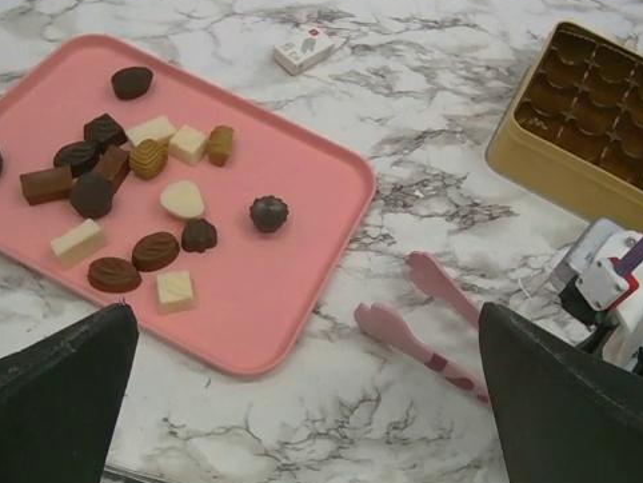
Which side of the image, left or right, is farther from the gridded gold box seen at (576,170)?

left

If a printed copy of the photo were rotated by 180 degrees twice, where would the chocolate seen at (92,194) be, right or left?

left

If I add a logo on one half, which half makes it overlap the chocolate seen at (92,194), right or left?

left

